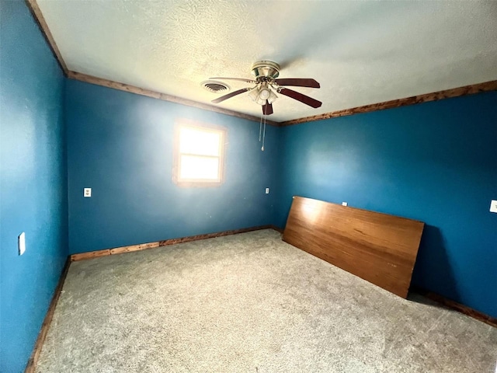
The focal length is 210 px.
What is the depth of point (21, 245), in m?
1.252
